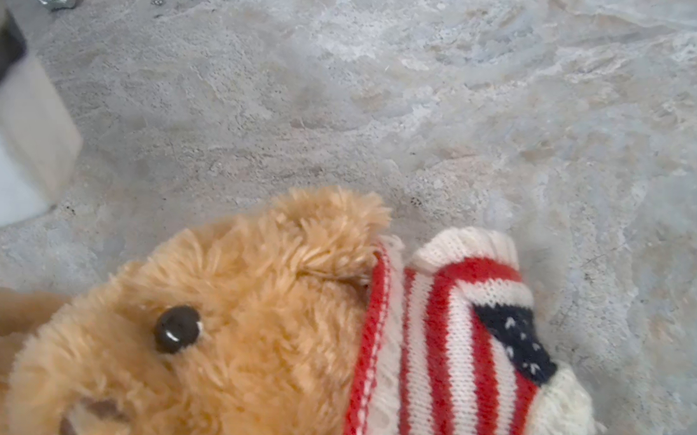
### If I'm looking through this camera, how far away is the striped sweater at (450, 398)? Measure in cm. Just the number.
11.8

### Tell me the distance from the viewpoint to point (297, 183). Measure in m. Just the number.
0.252

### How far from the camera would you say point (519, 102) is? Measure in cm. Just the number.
25.4

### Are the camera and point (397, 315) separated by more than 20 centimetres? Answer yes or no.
No.

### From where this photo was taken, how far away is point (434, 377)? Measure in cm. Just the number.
11.9

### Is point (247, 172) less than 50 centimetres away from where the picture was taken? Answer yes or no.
Yes.

